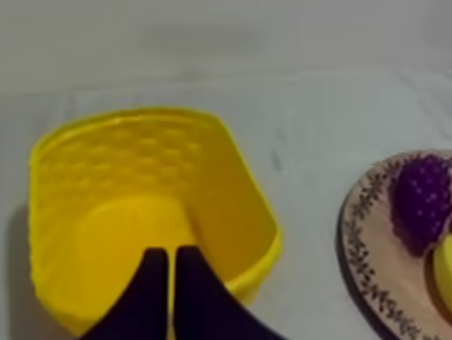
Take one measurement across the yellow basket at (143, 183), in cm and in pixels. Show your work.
Physical span ~ 19.2 cm
Edge pixels: (30, 236), (259, 193)
Span in the image = sqrt((259 - 30)**2 + (236 - 193)**2) = 233 px
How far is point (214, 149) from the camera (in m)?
0.480
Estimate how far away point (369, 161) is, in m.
0.580
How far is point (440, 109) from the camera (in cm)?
65.9
